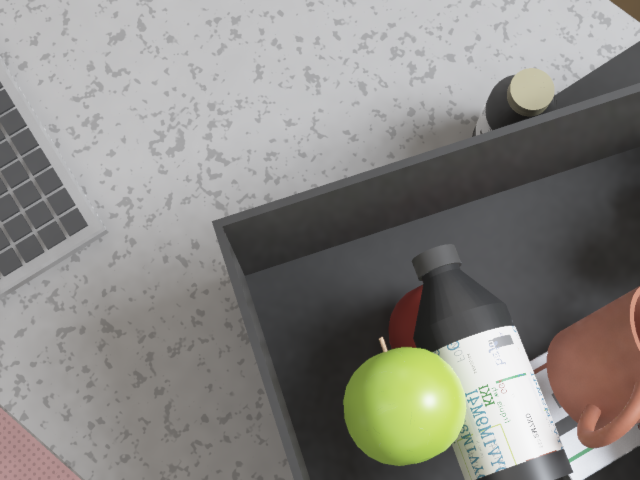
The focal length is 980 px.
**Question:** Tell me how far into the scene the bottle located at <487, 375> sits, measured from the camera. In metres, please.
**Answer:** roughly 0.591 metres

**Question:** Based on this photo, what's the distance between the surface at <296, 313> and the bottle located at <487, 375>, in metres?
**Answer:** roughly 0.194 metres

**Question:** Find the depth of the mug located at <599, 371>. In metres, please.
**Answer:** roughly 0.586 metres

